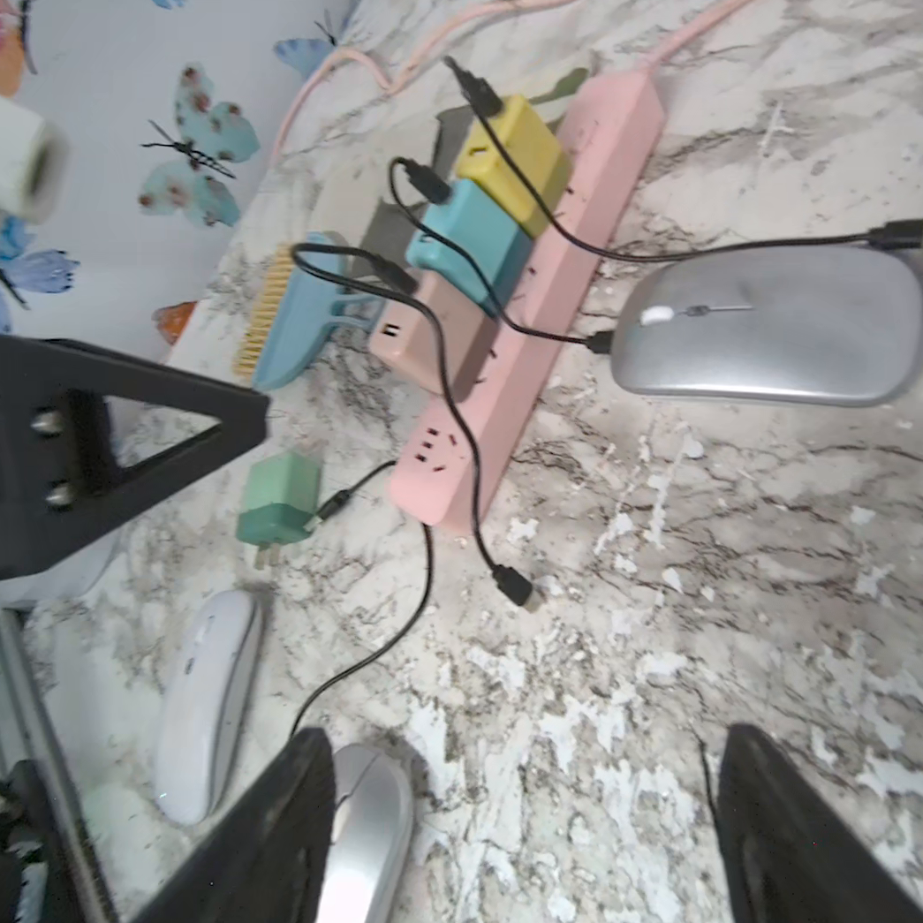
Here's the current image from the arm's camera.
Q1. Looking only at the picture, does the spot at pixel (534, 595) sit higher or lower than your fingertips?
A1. Higher

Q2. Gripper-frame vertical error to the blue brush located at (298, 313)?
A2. Down by 1.5 in

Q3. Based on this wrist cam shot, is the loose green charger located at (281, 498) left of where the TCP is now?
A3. Yes

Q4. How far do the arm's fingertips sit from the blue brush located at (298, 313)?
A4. 15.8 in

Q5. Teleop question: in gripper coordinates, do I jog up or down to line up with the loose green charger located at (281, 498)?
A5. Down

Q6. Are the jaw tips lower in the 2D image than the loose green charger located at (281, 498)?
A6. Yes

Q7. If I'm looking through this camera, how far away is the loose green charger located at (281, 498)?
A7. 13.3 in

